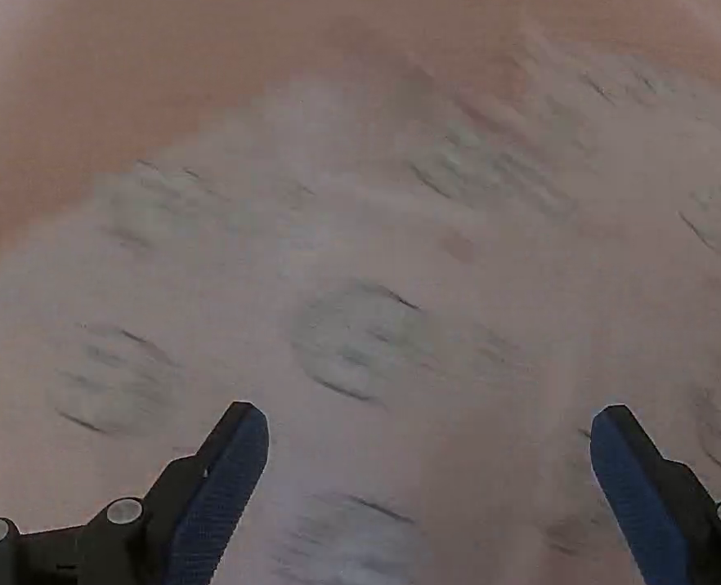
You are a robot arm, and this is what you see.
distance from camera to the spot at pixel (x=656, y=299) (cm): 16.6
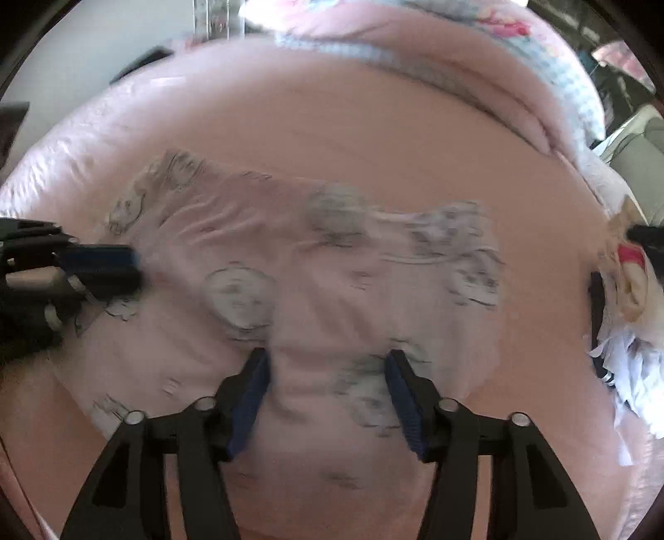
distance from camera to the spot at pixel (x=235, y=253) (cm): 11.8
